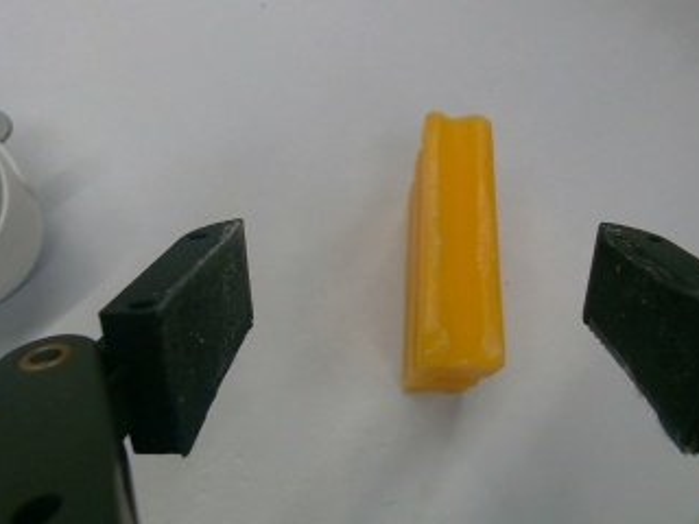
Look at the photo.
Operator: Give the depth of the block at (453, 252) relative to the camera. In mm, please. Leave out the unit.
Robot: 174
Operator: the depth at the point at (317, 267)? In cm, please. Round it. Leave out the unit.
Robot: 25
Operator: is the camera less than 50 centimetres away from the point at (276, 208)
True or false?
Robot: true
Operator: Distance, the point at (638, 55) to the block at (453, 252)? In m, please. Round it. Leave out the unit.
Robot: 0.24
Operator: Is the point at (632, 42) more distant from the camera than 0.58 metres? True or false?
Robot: false
